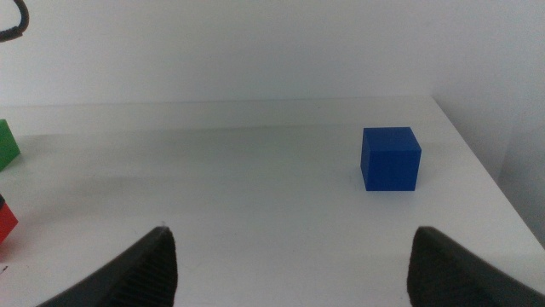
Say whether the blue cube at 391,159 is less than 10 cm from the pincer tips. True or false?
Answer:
false
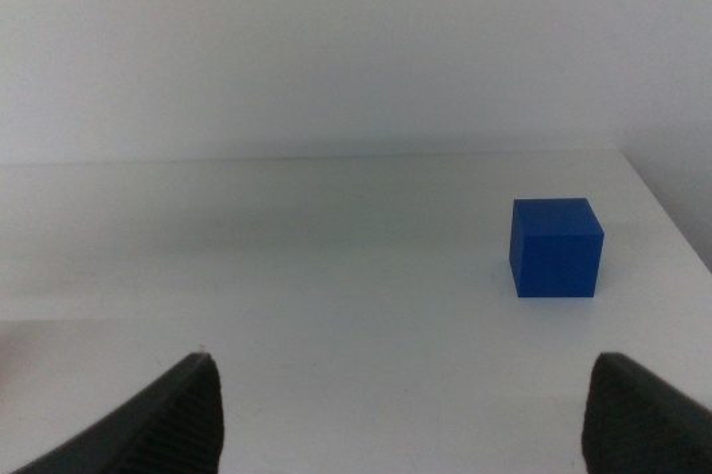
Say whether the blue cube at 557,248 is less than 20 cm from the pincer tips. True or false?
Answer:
false
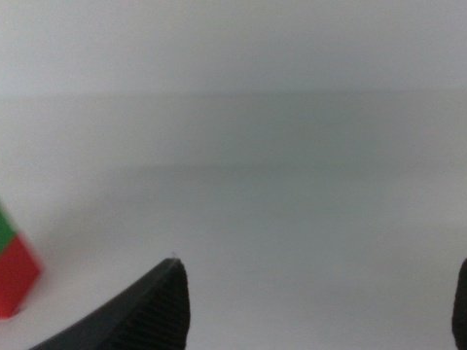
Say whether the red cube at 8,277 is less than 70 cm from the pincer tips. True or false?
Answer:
true
